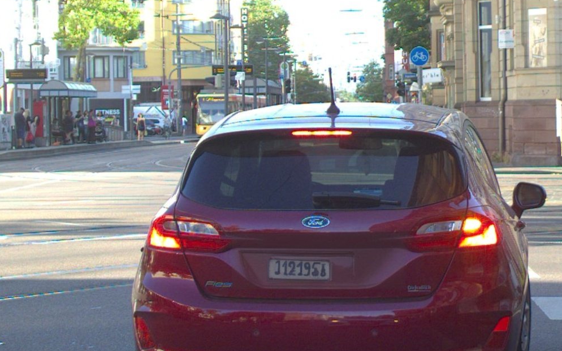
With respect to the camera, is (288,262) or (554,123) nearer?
(288,262)

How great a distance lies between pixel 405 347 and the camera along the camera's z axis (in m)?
7.62

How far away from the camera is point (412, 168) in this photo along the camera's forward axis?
25.9 ft

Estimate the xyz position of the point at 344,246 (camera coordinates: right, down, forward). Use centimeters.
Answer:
(25, 28, 773)

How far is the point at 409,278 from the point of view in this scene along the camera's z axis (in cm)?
772

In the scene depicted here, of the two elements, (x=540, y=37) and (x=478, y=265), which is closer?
(x=478, y=265)

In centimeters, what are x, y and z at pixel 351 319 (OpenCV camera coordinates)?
(28, 57, 773)

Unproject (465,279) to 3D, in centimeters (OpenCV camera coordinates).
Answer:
(74, 41, 774)

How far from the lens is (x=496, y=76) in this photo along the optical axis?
56.3 m

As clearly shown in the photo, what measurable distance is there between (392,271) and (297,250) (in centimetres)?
40

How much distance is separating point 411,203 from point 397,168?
15cm

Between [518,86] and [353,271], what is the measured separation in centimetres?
4826

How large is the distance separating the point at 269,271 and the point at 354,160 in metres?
0.56

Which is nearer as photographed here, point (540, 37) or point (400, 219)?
point (400, 219)

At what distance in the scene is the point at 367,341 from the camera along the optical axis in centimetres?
764

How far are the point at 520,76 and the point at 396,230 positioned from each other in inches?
1882

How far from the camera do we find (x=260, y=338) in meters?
7.69

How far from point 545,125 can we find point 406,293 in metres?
42.6

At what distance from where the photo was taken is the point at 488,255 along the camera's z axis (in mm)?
8588

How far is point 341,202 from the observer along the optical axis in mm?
7774

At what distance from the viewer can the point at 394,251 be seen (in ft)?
25.3
